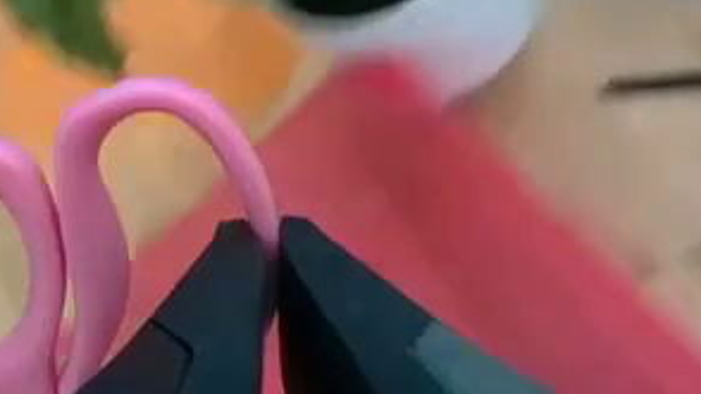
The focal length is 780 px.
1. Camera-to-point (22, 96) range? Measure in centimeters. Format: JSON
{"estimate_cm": 46.6}
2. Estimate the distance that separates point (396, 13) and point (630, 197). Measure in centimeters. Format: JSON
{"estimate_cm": 10.6}
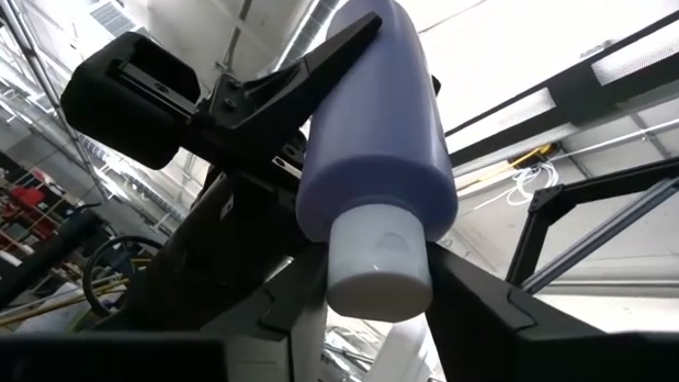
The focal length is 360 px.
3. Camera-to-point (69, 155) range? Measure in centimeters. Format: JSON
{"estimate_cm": 436.3}
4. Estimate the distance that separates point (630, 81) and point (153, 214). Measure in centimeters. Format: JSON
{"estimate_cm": 512.7}
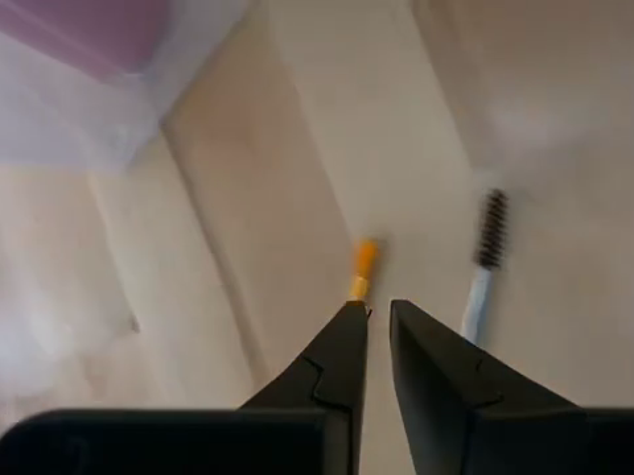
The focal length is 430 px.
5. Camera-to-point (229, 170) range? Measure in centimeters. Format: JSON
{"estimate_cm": 15.4}
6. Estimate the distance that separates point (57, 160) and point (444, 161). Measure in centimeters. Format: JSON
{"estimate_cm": 14.7}
